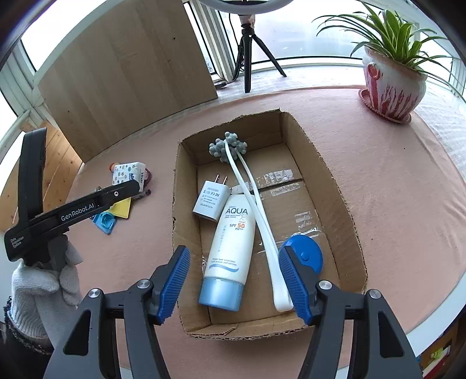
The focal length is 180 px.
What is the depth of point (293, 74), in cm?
42.3
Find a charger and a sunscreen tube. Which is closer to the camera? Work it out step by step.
Charger: at (214, 194), depth: about 23.0 cm
Sunscreen tube: at (229, 261), depth: about 17.4 cm
Comparison: 17.4 < 23.0
Closer to the camera: sunscreen tube
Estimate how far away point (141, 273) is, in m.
0.234
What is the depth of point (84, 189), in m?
0.409
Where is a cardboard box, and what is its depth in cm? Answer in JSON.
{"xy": [300, 192], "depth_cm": 23.0}
